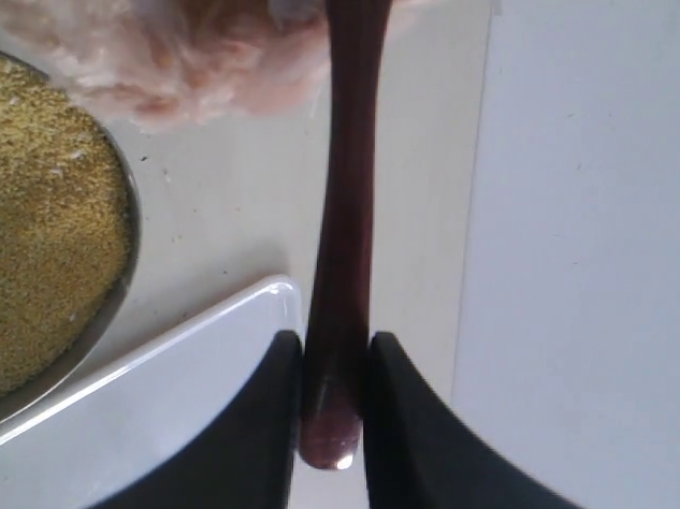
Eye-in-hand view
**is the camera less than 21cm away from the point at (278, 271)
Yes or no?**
No.

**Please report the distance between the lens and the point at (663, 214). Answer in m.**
Maybe 0.443m.

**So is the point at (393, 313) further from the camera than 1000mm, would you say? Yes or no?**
No.

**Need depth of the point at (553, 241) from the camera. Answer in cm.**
Its depth is about 52.9cm.

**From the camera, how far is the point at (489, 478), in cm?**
About 7.0cm from the camera.

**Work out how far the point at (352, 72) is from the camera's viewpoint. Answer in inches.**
Depth: 4.1in.

